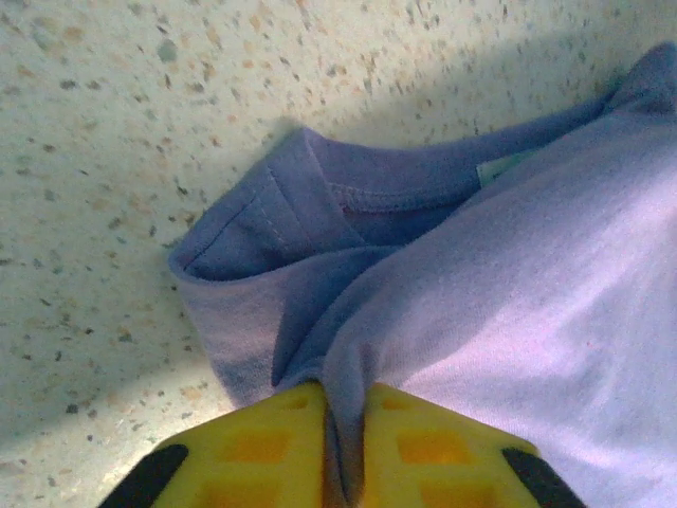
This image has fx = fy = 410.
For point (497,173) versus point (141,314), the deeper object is point (497,173).
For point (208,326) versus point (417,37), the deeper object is point (417,37).
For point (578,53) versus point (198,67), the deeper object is point (578,53).
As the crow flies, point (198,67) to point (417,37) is 6.7 cm.
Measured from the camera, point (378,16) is 11.7 cm away.
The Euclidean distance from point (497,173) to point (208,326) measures 10.2 cm.
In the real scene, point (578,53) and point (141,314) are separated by 17.9 cm, point to point.
